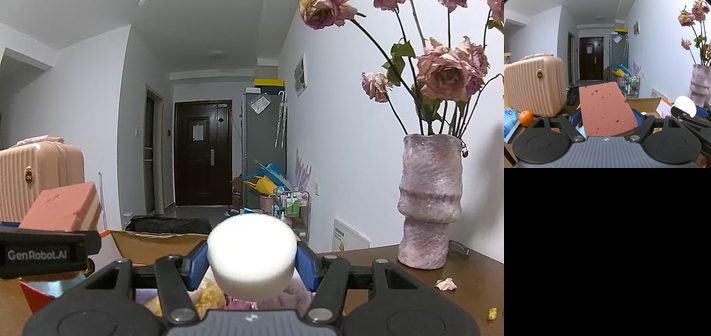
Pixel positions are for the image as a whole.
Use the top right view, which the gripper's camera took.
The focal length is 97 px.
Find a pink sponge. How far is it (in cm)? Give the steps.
Pixel: (606, 110)
Opposite edges: (581, 114), (629, 106)
Size in pixels = √((629 - 581)² + (114 - 106)²) = 49 px
Real size ≈ 6.7 cm
Depth = focal length × real size / size in pixels = 97 × 6.7 / 49 = 13.3 cm
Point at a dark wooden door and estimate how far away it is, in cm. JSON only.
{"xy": [591, 59], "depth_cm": 448.7}
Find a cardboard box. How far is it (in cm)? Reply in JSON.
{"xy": [645, 105], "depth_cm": 37.8}
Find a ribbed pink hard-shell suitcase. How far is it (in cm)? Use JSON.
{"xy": [535, 86], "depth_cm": 27.6}
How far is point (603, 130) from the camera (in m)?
0.106
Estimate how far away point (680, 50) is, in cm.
69.1
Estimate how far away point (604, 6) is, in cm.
222.7
